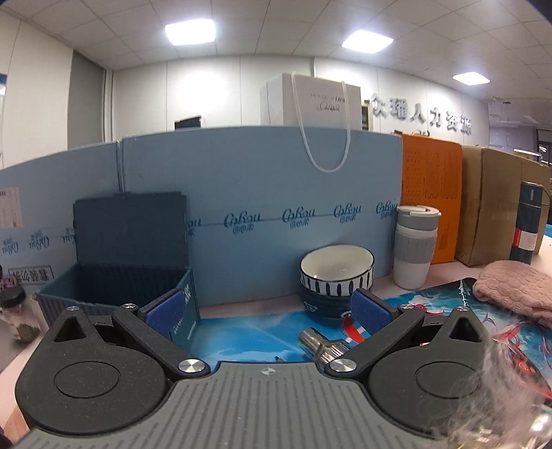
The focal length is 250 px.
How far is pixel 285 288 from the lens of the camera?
0.426 metres

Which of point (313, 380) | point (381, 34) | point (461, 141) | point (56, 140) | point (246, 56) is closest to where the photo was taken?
point (313, 380)

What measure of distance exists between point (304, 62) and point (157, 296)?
14.198 ft

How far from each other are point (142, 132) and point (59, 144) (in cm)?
152.4

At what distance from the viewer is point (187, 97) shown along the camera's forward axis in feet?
11.458

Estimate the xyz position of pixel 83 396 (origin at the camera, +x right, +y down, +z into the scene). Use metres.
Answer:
(-0.040, 0.036, 0.037)

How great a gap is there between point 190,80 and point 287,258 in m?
4.028

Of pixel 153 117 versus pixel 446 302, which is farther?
pixel 153 117

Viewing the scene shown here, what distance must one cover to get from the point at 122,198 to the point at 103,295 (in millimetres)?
150

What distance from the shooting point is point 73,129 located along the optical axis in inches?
96.05

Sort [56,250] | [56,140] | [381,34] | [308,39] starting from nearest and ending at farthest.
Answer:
[56,250] → [56,140] → [381,34] → [308,39]

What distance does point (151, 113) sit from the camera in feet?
11.385

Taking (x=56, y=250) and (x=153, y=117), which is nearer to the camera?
(x=56, y=250)

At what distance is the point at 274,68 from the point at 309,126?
13.044ft

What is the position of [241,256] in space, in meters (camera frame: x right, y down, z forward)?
(-0.038, 0.041, 0.393)

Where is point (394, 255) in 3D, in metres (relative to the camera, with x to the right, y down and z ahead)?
(0.244, 0.048, 0.449)

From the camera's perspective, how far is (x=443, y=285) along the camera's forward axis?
414mm

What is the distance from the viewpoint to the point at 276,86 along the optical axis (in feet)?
1.218

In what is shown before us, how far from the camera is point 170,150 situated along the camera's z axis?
0.330m

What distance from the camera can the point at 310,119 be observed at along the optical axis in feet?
1.248

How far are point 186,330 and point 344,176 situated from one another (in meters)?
0.327

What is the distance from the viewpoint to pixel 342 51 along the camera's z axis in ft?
10.413

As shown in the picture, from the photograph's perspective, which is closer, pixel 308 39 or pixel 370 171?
pixel 370 171
